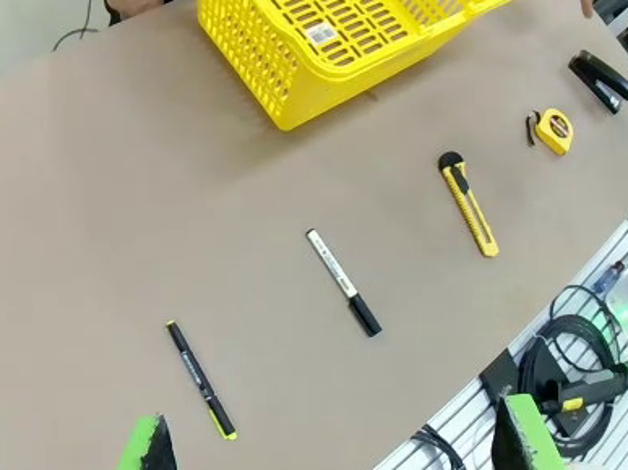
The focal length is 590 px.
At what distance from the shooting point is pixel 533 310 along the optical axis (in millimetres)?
723

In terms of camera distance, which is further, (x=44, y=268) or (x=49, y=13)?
(x=49, y=13)

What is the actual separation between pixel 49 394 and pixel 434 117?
57.7 cm

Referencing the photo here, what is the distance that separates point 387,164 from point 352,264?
0.141 metres

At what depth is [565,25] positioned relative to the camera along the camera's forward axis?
93.8cm

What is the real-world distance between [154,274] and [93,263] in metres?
0.065

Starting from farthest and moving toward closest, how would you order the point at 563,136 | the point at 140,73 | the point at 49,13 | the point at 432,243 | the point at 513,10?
the point at 49,13, the point at 513,10, the point at 563,136, the point at 432,243, the point at 140,73

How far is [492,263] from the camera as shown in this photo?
2.378ft

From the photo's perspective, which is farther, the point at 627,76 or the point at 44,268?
the point at 627,76

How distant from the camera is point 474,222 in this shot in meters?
0.723

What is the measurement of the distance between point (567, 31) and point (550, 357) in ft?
1.838

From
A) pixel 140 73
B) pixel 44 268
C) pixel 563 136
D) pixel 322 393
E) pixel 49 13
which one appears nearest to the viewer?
pixel 44 268

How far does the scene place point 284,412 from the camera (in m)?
0.586

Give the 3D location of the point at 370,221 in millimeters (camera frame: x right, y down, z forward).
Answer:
(67, -16, 686)

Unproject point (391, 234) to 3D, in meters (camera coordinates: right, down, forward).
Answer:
(0.092, -0.001, 0.690)

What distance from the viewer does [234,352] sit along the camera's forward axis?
59.0 centimetres

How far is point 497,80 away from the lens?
0.828 metres

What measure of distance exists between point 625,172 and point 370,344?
550 millimetres

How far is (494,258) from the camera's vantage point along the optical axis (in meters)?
0.728

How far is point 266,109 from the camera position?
0.667 metres

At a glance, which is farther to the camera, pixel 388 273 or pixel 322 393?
pixel 388 273

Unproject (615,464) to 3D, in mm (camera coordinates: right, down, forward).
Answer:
(523, 392, 867)

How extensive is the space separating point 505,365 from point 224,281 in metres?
0.471
